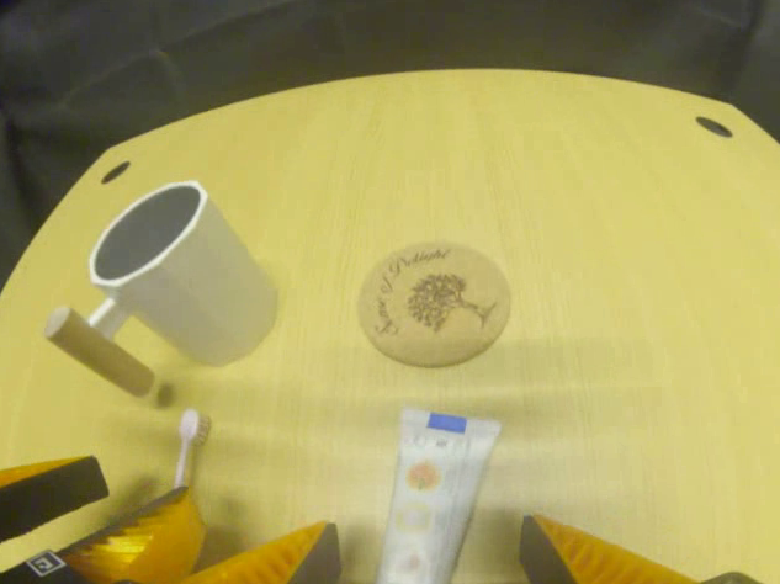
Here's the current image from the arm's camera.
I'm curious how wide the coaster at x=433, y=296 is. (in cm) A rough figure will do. 10 cm.
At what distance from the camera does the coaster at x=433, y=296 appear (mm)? 247 mm.
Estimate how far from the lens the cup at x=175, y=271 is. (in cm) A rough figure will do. 16 cm.
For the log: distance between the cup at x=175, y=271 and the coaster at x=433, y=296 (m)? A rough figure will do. 0.15 m.
